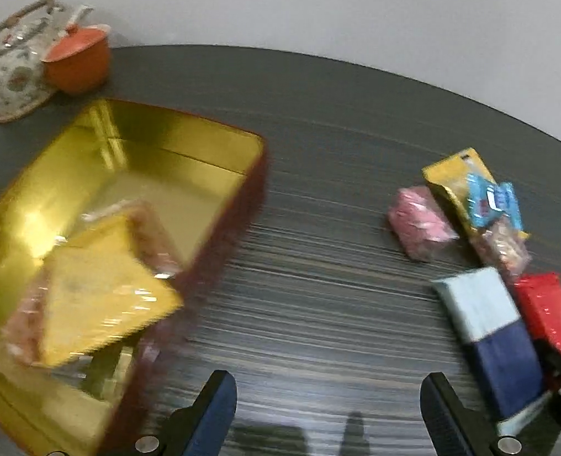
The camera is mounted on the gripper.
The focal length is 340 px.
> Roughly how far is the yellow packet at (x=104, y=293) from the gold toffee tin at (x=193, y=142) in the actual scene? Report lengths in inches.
approx. 5.8 inches
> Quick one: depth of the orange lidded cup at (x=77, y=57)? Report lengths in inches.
approx. 11.6 inches
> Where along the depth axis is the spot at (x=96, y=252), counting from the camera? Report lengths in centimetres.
approx. 16.3 centimetres
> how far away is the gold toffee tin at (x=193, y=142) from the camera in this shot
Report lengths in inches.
approx. 10.2 inches
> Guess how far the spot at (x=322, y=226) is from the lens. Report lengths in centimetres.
approx. 24.9 centimetres
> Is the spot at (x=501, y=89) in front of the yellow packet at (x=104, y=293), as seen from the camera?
no
